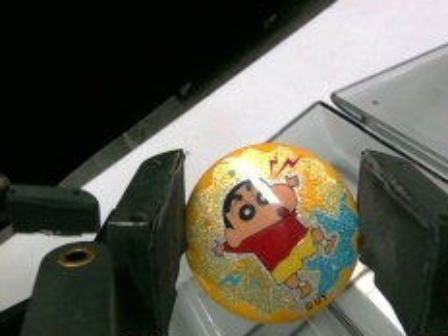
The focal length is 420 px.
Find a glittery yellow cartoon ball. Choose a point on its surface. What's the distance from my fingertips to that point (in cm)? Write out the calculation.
Where the fingertips would meet: at (268, 180), depth ≈ 11.2 cm
Glittery yellow cartoon ball: at (271, 223), depth ≈ 8.8 cm
Forward = object depth - fingertip depth = 8.8 - 11.2 = -2.4 cm
Right of the fingertips ≈ -0.1 cm
Down from the fingertips ≈ 0.8 cm
Straight-line distance = sqrt(forward^2 + right^2 + down^2) = sqrt((-2.4)^2 + (-0.1)^2 + 0.8^2) = 2.5 cm
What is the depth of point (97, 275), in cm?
6.1
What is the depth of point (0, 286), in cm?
28.5
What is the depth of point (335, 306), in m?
0.181
